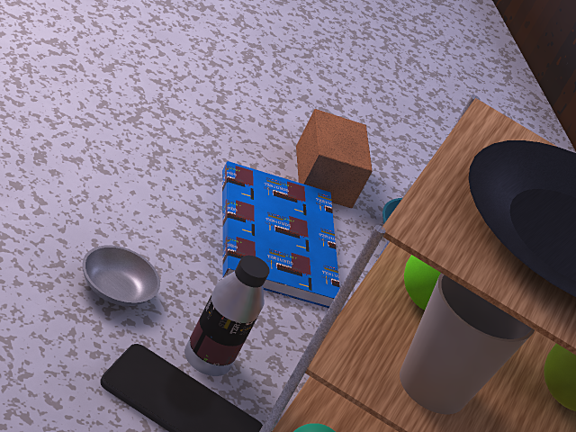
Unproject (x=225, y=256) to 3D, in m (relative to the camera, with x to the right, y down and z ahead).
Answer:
(-0.066, 0.043, 1.630)

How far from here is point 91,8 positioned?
1.916 metres

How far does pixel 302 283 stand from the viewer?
1.637 meters

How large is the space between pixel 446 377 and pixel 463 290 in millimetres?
84

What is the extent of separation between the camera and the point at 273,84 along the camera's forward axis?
1.949 meters

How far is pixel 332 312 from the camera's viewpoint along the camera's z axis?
1257 mm

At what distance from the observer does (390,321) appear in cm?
139.3

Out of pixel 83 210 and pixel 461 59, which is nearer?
pixel 83 210

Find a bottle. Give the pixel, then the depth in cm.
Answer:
[228,318], 144.9 cm

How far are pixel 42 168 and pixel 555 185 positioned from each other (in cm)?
57.2

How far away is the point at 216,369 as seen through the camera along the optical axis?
4.887 ft

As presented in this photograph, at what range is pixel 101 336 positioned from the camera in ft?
4.843

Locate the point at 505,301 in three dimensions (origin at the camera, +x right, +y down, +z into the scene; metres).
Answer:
(0.170, 0.067, 1.202)

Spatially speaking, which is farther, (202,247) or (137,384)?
(202,247)

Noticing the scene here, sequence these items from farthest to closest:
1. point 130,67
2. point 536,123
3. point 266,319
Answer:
1. point 536,123
2. point 130,67
3. point 266,319

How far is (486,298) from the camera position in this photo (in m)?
1.201

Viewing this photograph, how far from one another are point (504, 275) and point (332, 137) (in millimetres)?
595

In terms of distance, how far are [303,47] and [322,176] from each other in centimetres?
33.0

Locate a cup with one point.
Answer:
(458, 348)
